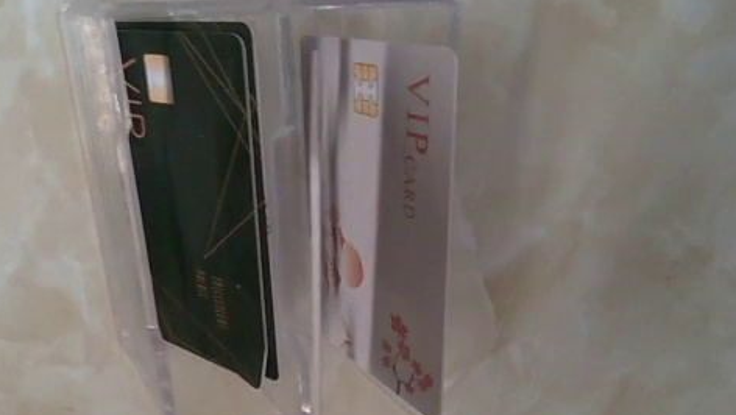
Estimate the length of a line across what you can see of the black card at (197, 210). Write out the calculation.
Physical size ≈ 8.6 cm
Edge pixels: (183, 22), (209, 361)
Size in pixels = √((209 − 183)² + (361 − 22)²) = 340 px
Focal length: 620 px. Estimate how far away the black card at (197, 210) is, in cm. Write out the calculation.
Depth = focal length × physical size ÷ size in pixels = 620 × 8.6 ÷ 340 = 15.7 cm
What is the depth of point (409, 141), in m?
0.126
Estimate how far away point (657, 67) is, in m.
0.192
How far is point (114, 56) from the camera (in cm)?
14.6
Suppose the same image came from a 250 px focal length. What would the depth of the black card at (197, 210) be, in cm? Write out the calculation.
Depth = focal length × physical size ÷ size in pixels = 250 × 8.6 ÷ 340 = 6.3 cm
